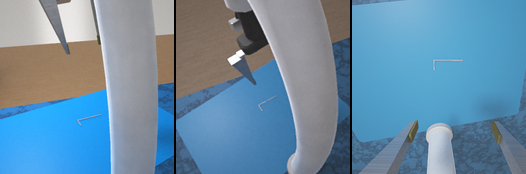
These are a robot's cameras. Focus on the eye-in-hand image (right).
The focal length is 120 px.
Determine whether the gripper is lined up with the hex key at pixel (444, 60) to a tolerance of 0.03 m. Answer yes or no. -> No
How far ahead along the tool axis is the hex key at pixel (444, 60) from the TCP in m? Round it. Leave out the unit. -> 0.21
